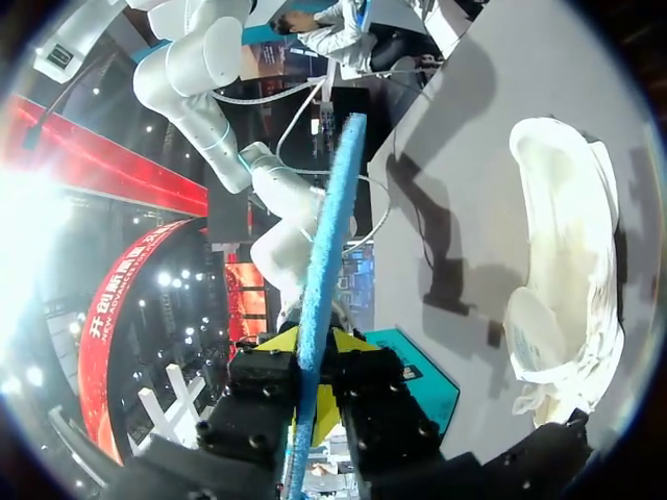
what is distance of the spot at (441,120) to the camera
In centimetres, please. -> 33.0 centimetres
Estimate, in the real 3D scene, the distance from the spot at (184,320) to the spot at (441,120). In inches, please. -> 253.1 inches
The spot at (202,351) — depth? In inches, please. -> 207.2 inches
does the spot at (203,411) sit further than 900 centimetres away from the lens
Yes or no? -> no
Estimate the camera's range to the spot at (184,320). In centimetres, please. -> 485.1 centimetres
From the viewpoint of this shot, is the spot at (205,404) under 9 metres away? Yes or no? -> yes
